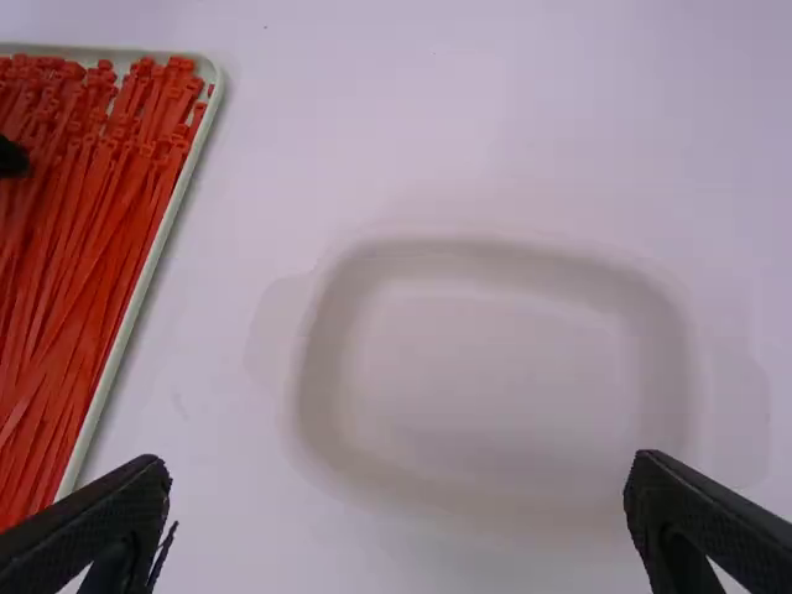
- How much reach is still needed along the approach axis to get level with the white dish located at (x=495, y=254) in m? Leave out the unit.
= 0.171
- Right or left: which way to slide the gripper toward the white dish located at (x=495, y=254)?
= right
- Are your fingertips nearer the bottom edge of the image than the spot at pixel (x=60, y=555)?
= no
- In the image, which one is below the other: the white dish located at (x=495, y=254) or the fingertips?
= the fingertips
